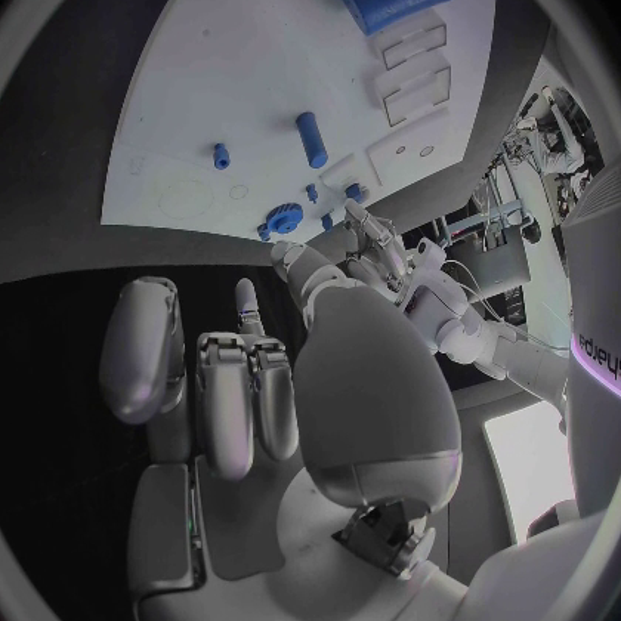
Q: the depth at the spot at 244,124? Use a full sentence.
A: The spot at 244,124 sits 12.1 cm from the camera.
Q: From where this photo was taken, how far away is the spot at 167,218? Use a full sentence.
A: The spot at 167,218 has a depth from the camera of 18.9 cm.
Q: What's the distance between the spot at 348,99 and the spot at 244,124? Use a full sentence.
A: From the spot at 348,99 to the spot at 244,124 it is 9.3 cm.
Q: Estimate the true distance between the spot at 167,218 and the spot at 191,155. Use a full sentence.
A: A straight line from the spot at 167,218 to the spot at 191,155 would be 10.1 cm long.
Q: Along the viewing direction, how far away is the spot at 243,153? Use a full sentence.
A: The camera sees the spot at 243,153 at a depth of 14.6 cm.
Q: How far is the spot at 326,200 from where the picture was taken? Use a full sentence.
A: The spot at 326,200 lies at roughly 30.6 cm from the camera.
Q: How far from the spot at 256,113 is the spot at 326,200? Use a full sentence.
A: Between the spot at 326,200 and the spot at 256,113, the distance is 20.3 cm.
Q: How far away does the spot at 191,155 sit from the point where this was shot? Use a full sentence.
A: The distance from the camera to the spot at 191,155 comes out to 12.3 cm.
